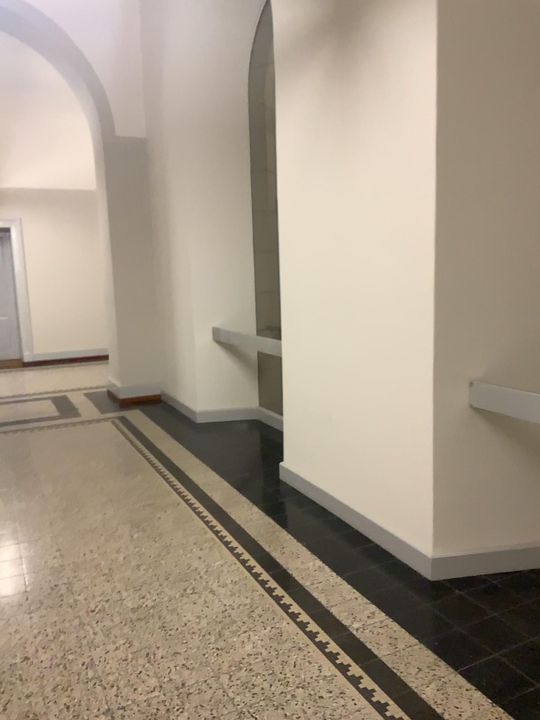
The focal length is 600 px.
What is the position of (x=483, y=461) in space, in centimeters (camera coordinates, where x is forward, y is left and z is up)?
(291, -104, -53)

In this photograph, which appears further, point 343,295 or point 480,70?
point 343,295

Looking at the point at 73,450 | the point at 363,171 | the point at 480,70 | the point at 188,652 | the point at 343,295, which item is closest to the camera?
the point at 188,652

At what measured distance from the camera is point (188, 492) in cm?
408

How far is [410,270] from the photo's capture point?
9.44 ft

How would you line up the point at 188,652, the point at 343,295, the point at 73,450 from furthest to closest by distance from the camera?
the point at 73,450 → the point at 343,295 → the point at 188,652

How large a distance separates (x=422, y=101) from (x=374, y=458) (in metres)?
1.81

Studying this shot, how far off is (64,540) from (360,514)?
1687mm

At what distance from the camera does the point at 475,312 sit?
110 inches

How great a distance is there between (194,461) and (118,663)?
2.37 meters

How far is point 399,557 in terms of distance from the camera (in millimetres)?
3082

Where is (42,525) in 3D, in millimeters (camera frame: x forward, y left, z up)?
(3627, 1366, -1048)

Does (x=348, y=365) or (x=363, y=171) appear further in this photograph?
(x=348, y=365)

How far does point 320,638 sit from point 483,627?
68 centimetres

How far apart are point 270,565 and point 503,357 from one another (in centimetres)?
155

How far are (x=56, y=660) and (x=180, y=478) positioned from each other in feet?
6.58

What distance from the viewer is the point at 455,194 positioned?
8.91 feet

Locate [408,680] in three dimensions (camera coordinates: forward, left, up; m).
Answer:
(2.20, -0.51, -1.20)

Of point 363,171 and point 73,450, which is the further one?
point 73,450

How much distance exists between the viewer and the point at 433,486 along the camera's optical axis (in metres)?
2.87

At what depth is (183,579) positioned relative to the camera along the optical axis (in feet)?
9.70

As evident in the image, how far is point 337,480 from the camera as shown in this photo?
144 inches

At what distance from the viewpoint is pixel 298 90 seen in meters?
3.70
